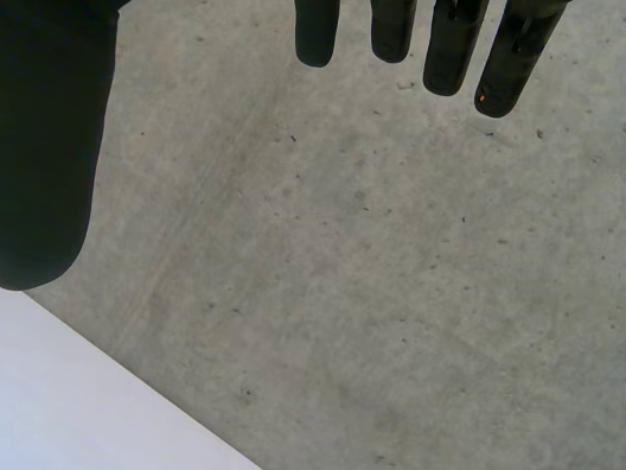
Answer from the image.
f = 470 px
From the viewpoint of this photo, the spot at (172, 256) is 0.701 metres away.
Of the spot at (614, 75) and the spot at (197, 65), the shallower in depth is the spot at (614, 75).
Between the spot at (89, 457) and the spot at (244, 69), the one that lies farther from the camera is the spot at (244, 69).
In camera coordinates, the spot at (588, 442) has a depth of 0.608 metres.
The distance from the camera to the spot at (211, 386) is 0.685 metres.
